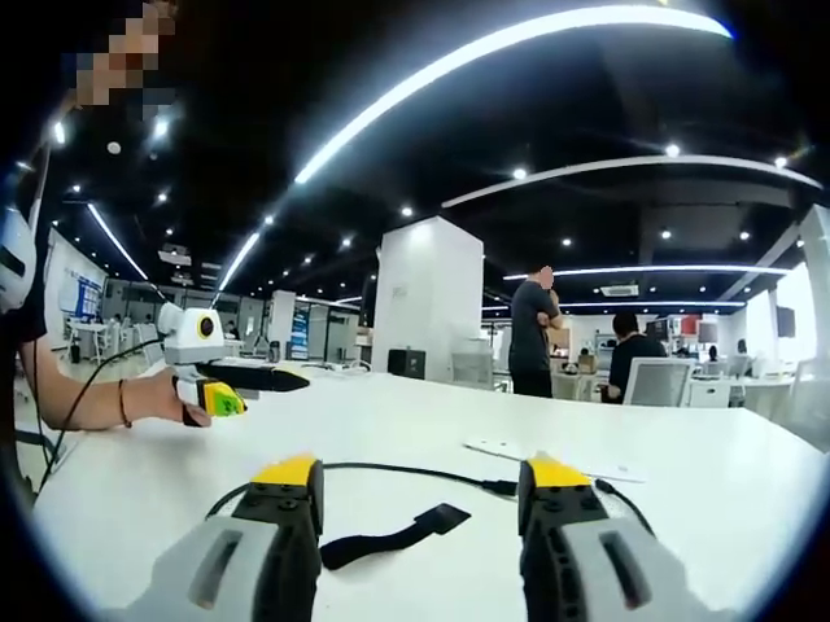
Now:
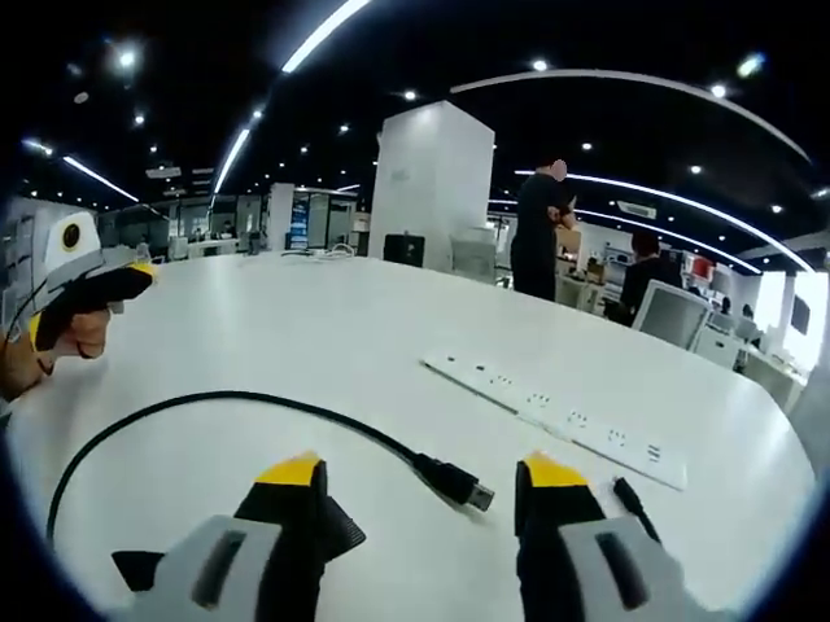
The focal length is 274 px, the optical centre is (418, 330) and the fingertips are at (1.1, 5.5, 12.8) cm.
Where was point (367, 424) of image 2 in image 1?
[449, 473]
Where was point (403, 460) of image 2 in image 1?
[476, 487]
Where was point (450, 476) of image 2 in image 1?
[505, 484]
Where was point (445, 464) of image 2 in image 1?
[498, 481]
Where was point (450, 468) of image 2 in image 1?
[504, 481]
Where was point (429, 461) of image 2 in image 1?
[490, 482]
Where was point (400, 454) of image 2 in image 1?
[472, 484]
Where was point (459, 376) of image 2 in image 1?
[492, 450]
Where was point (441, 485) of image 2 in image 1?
[500, 490]
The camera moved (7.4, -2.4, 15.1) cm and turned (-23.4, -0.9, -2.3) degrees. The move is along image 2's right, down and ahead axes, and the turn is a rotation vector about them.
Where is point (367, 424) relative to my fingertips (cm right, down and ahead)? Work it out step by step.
Match in image 1: (449, 473)
Lens distortion: too large to triangulate
Depth ≈ 18.7 cm
Right of the camera ≈ -3.7 cm
Down from the camera ≈ 6.8 cm
Offset = (right, down, depth) − fingertips = (-3.7, 6.8, 18.7) − (1.1, 5.5, 12.8) = (-4.8, 1.3, 5.9) cm
Between the fingers? no
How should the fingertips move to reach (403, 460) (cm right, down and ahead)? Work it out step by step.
Match in image 1: (476, 487)
Lens distortion: too large to triangulate
Depth ≈ 15.8 cm
Right of the camera ≈ -0.9 cm
Down from the camera ≈ 8.2 cm
Offset = (right, down, depth) − fingertips = (-0.9, 8.2, 15.8) − (1.1, 5.5, 12.8) = (-2.0, 2.7, 3.0) cm
Between the fingers? no
